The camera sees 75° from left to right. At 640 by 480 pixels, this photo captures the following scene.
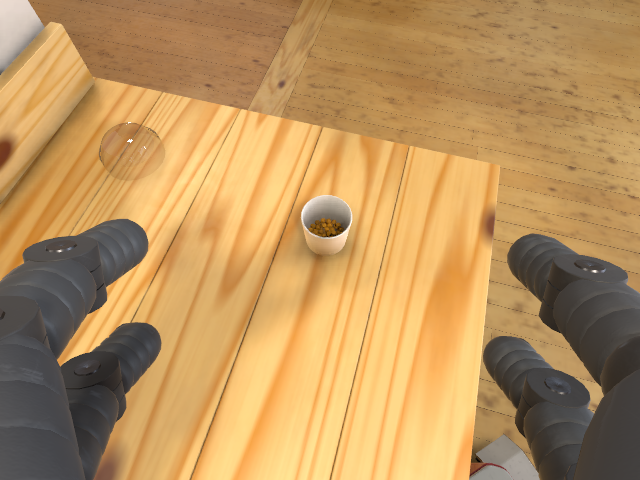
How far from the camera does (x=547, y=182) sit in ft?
5.573

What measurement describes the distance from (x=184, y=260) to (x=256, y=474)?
0.835 ft

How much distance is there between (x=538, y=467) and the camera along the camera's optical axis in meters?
0.103

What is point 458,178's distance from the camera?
22.73 inches

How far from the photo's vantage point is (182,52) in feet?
6.783

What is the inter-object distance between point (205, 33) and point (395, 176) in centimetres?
196.4

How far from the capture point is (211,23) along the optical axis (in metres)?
2.176

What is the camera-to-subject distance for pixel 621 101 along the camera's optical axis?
191.8cm

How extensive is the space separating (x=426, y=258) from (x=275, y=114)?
151.2 centimetres

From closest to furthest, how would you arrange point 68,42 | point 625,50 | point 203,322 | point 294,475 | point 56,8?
point 294,475
point 203,322
point 68,42
point 625,50
point 56,8

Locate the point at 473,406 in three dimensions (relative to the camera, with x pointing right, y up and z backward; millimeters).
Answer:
(161, -175, -437)

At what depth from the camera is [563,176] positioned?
1.713 meters

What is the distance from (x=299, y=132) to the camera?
61.6cm

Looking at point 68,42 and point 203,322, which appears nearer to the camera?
point 203,322

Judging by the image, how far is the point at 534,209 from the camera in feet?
5.370

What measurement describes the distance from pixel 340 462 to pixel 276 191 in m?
0.335

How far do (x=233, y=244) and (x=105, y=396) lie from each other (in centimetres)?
42.2

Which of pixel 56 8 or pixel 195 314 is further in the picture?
pixel 56 8

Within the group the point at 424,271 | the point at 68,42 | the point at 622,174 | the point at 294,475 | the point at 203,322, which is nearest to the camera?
the point at 294,475

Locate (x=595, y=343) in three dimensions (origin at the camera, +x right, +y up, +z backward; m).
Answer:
(0.054, -0.020, -0.082)

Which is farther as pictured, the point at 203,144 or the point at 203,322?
the point at 203,144

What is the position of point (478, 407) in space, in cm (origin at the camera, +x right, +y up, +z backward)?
(49.2, -52.0, -129.1)

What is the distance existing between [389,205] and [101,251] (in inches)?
18.68
